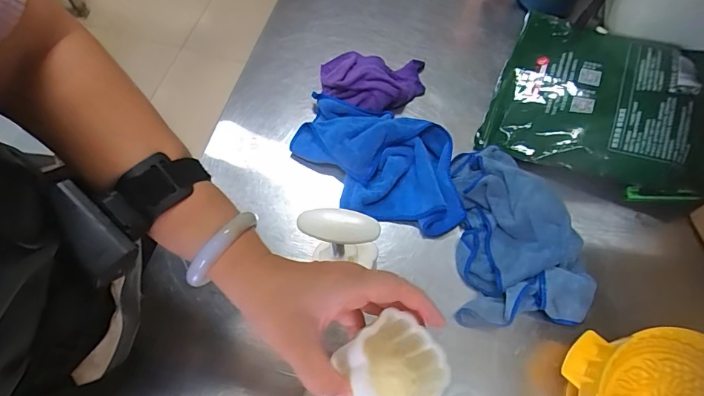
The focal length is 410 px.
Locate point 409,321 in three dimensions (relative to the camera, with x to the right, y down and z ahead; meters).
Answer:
(0.040, 0.085, 0.286)

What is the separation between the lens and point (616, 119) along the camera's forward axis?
509 millimetres

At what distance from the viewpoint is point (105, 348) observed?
0.324m

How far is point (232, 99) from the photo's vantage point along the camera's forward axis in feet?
1.860

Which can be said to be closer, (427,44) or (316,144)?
(316,144)

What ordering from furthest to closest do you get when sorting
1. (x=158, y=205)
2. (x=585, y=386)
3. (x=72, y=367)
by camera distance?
(x=585, y=386), (x=72, y=367), (x=158, y=205)

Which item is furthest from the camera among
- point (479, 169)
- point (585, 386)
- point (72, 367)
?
point (479, 169)

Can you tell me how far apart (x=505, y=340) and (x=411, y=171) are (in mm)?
213

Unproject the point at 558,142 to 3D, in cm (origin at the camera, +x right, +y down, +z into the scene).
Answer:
(26.2, -7.0, 52.7)

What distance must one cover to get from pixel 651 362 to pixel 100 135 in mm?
499

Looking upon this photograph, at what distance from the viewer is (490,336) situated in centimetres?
44.2

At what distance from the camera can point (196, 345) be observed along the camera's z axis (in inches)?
18.88

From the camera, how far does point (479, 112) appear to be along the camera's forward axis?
22.01 inches

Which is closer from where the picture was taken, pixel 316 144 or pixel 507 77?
pixel 316 144

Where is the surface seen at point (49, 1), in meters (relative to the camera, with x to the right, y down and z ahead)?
(-0.194, -0.126, 0.266)

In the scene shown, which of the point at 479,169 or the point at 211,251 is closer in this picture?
the point at 211,251

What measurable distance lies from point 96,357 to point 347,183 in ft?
1.010

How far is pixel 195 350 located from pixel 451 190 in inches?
13.87

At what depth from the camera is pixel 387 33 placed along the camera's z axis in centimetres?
63.4

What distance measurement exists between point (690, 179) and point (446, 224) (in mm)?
285

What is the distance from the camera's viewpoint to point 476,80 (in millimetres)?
581

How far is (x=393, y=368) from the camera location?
0.986ft

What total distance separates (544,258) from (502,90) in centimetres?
24.8
